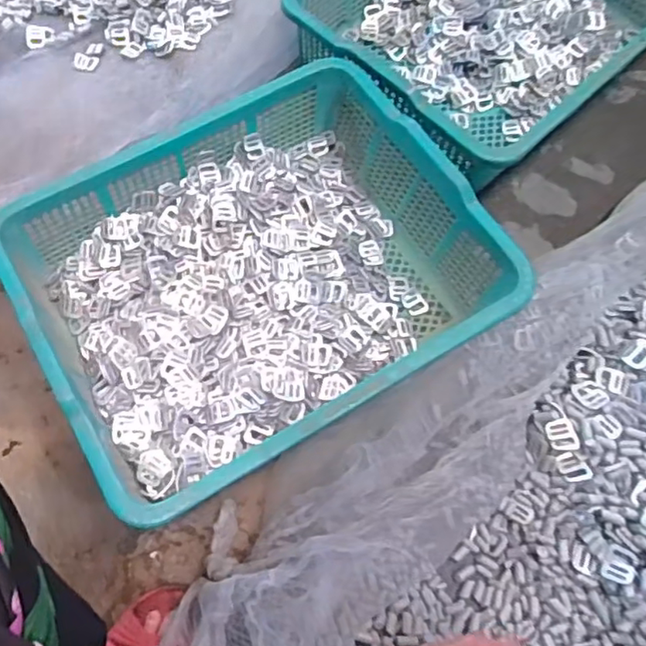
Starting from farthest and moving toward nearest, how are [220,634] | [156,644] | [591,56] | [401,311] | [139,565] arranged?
[591,56]
[401,311]
[139,565]
[156,644]
[220,634]

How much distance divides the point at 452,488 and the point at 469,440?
5.4 cm

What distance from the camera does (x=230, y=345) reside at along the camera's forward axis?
0.658 meters

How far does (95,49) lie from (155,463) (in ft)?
2.110

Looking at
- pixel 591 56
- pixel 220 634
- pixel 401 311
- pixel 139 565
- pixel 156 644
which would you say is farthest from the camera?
pixel 591 56

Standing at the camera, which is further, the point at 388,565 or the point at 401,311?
the point at 401,311

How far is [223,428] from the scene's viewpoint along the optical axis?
23.79 inches

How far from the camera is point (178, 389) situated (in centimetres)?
61.5

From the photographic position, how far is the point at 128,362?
0.636 m

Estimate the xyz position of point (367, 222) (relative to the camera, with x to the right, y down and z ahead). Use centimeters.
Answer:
(5.0, -12.8, 78.7)

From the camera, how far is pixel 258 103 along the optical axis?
72.3 centimetres

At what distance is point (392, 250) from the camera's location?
31.10 inches

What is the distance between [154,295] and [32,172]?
27.8cm

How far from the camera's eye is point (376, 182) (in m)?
0.794

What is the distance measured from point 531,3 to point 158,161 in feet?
1.885

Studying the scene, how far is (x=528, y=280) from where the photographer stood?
660 mm

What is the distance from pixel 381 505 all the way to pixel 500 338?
25.6cm

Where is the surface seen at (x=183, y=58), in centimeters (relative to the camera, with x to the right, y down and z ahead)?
(-20.8, -38.8, 86.7)

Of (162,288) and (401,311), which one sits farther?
(401,311)

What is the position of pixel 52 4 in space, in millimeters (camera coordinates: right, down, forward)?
(-424, -499, 894)

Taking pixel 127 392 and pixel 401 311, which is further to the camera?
pixel 401 311

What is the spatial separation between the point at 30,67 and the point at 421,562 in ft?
2.770

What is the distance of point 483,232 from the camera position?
0.676m
